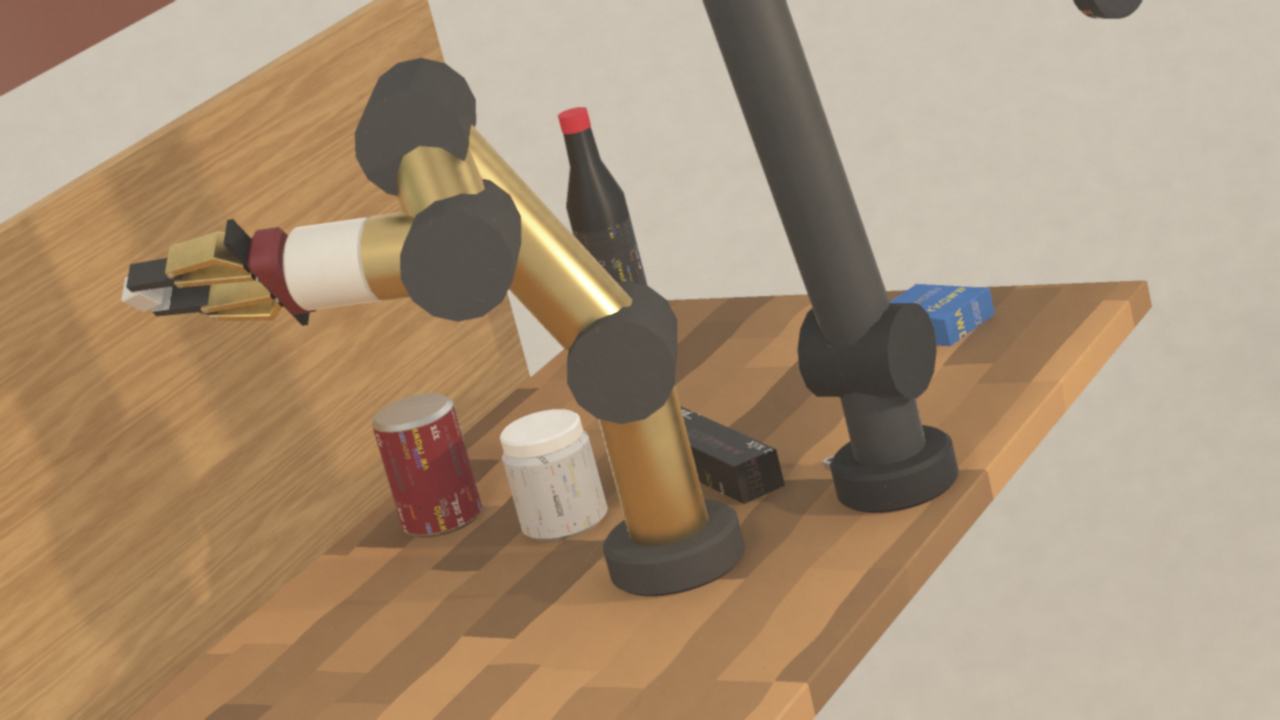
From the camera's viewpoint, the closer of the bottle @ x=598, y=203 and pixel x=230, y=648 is pixel x=230, y=648.
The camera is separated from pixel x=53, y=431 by 2.56 m.
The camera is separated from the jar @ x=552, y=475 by 2.52 m.
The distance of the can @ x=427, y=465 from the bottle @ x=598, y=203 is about 0.45 m.
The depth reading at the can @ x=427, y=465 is 2.59 m.
